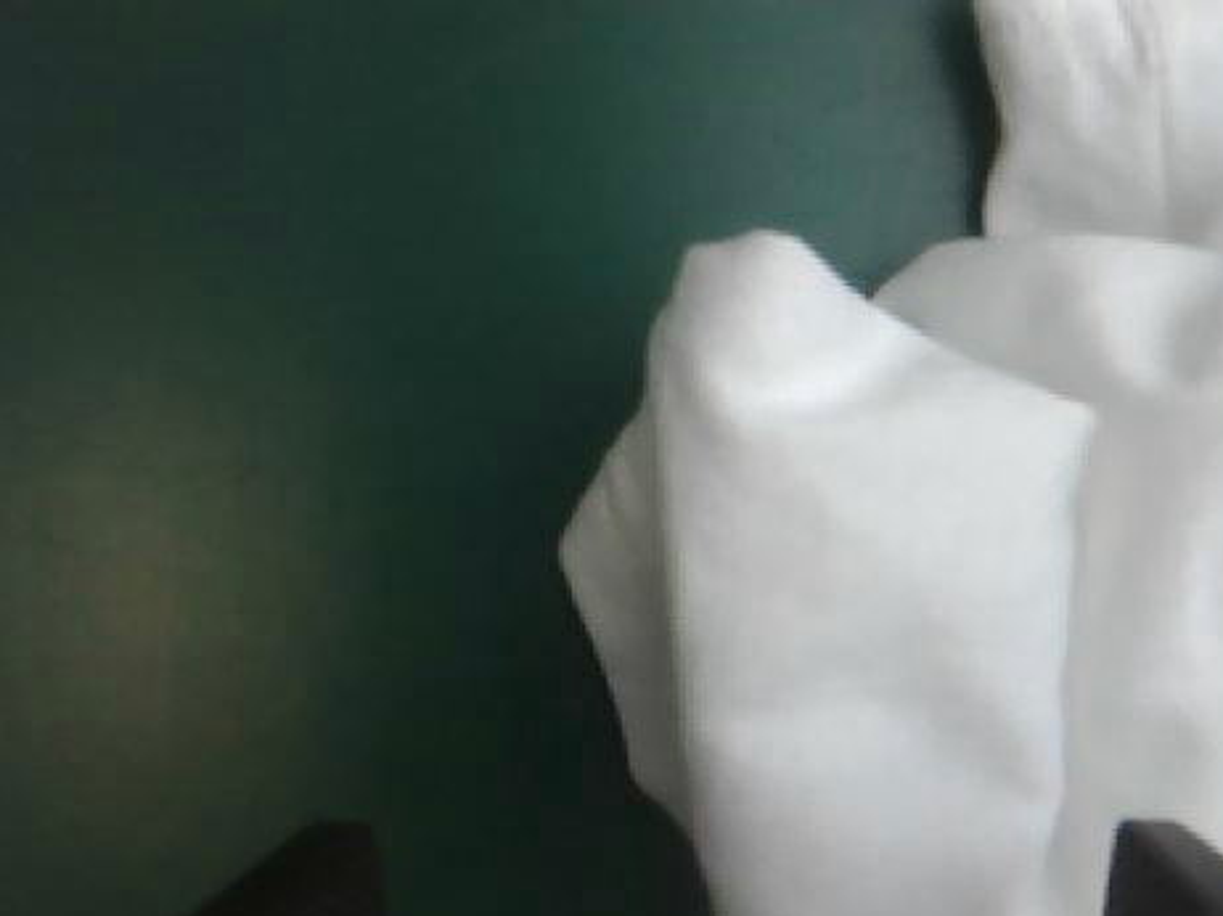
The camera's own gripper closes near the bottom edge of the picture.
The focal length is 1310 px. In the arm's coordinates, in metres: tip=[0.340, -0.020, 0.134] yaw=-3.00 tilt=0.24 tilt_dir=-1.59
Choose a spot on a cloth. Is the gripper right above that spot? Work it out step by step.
Cloth: pixel (1171, 509)
Going straight down, the gripper lands at: (735, 761)
Gap right in the picture ≈ 0.053 m
Gap up in the picture ≈ 0.032 m
Picture right, in the arm's axes = (cos(yaw), sin(yaw)) = (cos(-3.00), sin(-3.00)) = (-0.990, -0.141)
Picture up, in the arm's axes = (-sin(yaw), cos(yaw)) = (0.141, -0.990)
Move = gap right × picture right + gap up × picture up = 0.053 × (-0.990, -0.141) + 0.032 × (0.141, -0.990) = (-0.048, -0.039) m
New position = tip + move = (0.340, -0.020) + (-0.048, -0.039) = (0.292, -0.059) m
Distance to move = √((-0.048)² + (-0.039)²) = 0.062 m
Lined up (within 0.02 m)? 0.062 ≥ 0.02, so no
